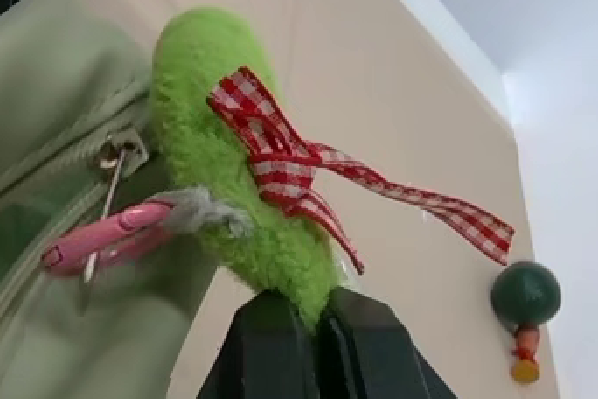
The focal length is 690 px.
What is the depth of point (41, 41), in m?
0.109
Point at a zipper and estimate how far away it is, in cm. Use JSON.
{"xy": [119, 142], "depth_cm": 11.7}
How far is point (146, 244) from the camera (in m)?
0.107
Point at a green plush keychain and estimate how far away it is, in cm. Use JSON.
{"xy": [229, 142], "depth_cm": 10.2}
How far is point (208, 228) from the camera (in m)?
0.098
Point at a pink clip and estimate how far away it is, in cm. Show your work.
Pixel: (125, 237)
Opposite edges: (46, 267), (161, 221)
Size in pixels = √((161 - 46)² + (267 - 221)²) = 124 px
True size ≈ 1.9 cm
Distance = focal length · true size / size in pixels = 690 · 1.9 / 124 = 10.6 cm
